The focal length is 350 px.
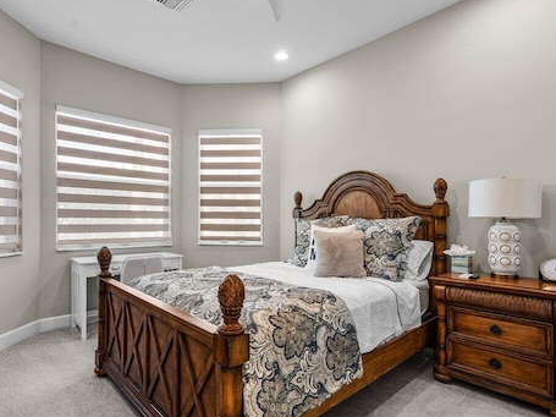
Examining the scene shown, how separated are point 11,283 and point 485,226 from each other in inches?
168

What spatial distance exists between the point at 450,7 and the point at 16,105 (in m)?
4.14

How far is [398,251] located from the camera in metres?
2.90

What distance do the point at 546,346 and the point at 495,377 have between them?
38 centimetres

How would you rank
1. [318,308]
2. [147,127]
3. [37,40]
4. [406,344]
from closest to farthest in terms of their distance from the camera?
[318,308] < [406,344] < [37,40] < [147,127]

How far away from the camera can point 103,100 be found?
4.04 meters

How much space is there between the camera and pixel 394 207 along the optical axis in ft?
11.2

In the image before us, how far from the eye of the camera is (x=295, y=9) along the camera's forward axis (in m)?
3.12

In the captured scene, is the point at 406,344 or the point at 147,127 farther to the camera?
the point at 147,127

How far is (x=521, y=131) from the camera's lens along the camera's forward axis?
9.07 feet

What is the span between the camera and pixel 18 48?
3.28 metres

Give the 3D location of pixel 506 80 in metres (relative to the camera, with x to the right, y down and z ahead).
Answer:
(1.77, -0.99, 2.84)

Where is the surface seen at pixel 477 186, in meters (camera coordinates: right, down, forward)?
(1.41, -0.15, 2.57)

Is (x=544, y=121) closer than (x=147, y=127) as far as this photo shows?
Yes

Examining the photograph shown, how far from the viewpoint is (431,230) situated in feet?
10.3

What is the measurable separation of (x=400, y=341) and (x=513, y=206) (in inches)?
46.9

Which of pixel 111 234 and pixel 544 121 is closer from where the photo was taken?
pixel 544 121

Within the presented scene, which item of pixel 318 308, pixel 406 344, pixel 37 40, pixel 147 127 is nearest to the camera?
pixel 318 308

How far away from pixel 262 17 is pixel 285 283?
241cm

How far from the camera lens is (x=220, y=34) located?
3512 mm

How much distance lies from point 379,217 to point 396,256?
712mm

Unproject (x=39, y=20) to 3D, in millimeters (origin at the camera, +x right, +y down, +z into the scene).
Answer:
(-2247, -1769, 3203)

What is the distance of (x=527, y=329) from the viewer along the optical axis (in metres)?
2.29
